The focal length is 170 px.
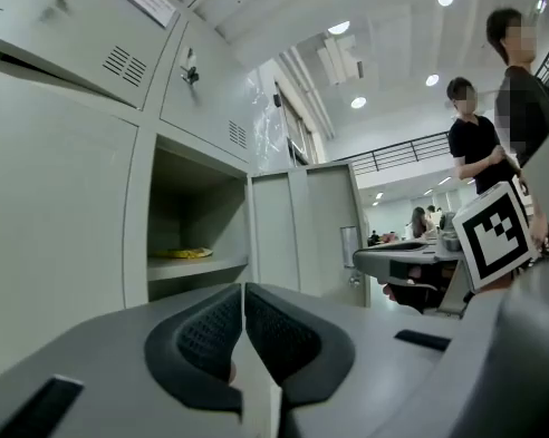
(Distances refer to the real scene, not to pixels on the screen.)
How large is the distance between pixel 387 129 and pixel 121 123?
7.290m

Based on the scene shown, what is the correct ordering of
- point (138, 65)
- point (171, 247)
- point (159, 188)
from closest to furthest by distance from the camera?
point (138, 65), point (159, 188), point (171, 247)

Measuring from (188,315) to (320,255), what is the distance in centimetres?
35.6

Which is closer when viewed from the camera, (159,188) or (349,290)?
(349,290)

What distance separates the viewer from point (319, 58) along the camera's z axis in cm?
328.0

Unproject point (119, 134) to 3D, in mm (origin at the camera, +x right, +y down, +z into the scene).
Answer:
(-201, -111, 149)

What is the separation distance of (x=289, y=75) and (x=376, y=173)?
4247 millimetres

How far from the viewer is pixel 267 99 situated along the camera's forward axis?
0.819 metres

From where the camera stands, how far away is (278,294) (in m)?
0.092

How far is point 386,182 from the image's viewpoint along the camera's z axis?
17.722 feet

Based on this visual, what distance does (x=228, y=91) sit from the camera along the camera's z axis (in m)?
0.387

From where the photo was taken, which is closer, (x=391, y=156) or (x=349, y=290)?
(x=349, y=290)

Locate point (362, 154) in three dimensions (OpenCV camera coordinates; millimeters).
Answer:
(3242, -2258, 5721)

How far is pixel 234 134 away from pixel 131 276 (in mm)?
379

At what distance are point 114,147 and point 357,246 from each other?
1.562 feet

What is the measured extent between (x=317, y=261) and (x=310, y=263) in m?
0.016

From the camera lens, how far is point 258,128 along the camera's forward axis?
2.149 feet

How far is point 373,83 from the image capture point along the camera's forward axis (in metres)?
3.980

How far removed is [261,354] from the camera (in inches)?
3.50

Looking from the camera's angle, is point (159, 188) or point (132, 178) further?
point (159, 188)

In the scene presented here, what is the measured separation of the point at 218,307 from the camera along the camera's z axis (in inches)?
3.20

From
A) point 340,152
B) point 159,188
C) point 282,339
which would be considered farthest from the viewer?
point 340,152

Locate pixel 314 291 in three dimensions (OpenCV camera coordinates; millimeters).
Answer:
(91, 163, 375)
